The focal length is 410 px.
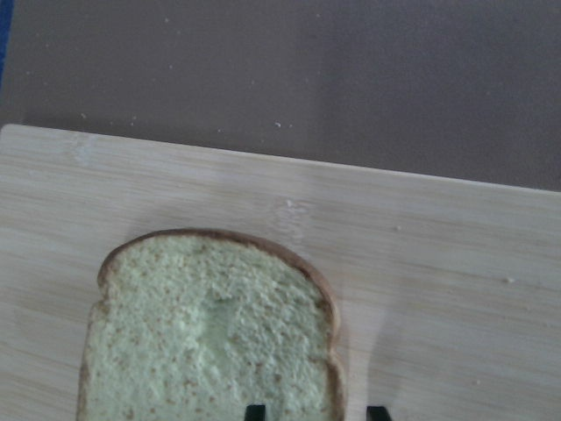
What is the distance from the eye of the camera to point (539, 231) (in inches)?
5.98

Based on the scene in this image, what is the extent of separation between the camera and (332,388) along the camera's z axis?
0.15 metres

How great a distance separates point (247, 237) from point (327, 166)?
0.148ft

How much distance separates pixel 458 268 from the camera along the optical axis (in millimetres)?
158

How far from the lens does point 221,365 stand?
0.16m

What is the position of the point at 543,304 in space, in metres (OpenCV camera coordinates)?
(0.098, 0.036, 0.151)

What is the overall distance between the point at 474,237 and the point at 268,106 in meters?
0.11

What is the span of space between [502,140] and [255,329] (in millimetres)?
127

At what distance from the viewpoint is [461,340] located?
15.7 centimetres

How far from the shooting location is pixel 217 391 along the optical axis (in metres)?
0.16

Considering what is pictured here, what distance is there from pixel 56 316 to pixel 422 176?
185 millimetres

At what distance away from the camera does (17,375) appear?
207 millimetres

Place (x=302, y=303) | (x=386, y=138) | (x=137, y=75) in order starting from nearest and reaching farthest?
1. (x=302, y=303)
2. (x=386, y=138)
3. (x=137, y=75)

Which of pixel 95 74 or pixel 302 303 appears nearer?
pixel 302 303

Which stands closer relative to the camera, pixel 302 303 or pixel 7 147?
pixel 302 303

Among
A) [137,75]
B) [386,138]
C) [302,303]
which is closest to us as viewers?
[302,303]

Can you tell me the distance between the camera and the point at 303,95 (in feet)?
0.62

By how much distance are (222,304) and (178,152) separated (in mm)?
74

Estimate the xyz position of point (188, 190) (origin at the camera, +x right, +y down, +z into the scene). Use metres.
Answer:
(-0.043, -0.008, 0.186)

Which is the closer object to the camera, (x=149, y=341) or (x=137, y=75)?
(x=149, y=341)

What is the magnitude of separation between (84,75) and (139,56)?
0.113 feet

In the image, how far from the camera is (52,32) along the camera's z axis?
22.5 cm

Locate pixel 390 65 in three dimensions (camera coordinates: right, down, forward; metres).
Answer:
(0.048, -0.064, 0.180)
